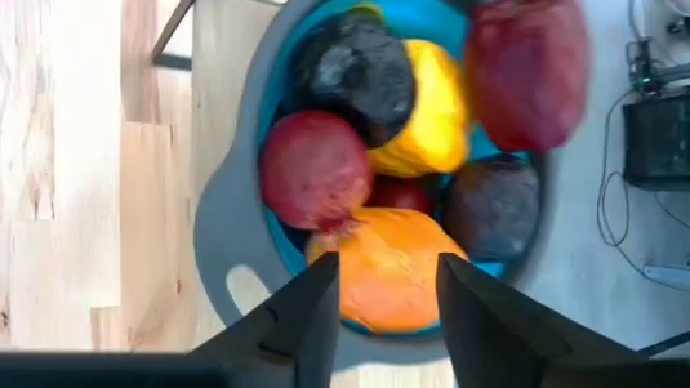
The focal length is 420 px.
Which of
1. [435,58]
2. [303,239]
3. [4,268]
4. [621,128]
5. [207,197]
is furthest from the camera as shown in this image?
[621,128]

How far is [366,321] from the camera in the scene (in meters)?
0.179

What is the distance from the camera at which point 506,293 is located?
0.080 metres

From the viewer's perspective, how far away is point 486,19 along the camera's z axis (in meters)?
0.212

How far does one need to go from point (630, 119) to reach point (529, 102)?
2.641 metres

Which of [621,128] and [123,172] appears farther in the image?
[621,128]

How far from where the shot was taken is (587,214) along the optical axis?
7.021 ft

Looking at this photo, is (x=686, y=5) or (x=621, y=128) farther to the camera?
(x=686, y=5)

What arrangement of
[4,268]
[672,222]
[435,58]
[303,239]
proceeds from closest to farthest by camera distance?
[303,239] < [435,58] < [4,268] < [672,222]

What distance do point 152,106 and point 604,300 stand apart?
2517 millimetres

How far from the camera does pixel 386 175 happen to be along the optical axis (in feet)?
0.739

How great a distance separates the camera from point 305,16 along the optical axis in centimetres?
17.5

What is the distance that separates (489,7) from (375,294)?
157 mm

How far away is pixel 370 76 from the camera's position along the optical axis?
0.544 ft

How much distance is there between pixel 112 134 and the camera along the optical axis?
0.338 m

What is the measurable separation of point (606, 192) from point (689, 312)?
1298 mm

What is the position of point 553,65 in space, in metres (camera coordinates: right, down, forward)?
(0.098, -0.060, 0.195)

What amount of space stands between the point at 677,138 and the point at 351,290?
2.642m

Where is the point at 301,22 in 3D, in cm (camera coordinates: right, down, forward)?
(-1.8, -7.0, 17.4)

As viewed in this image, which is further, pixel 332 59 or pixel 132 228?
pixel 132 228

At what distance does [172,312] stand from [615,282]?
256.1 centimetres

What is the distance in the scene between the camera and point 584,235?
6.975 ft

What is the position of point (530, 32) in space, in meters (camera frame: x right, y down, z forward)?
(0.087, -0.076, 0.196)
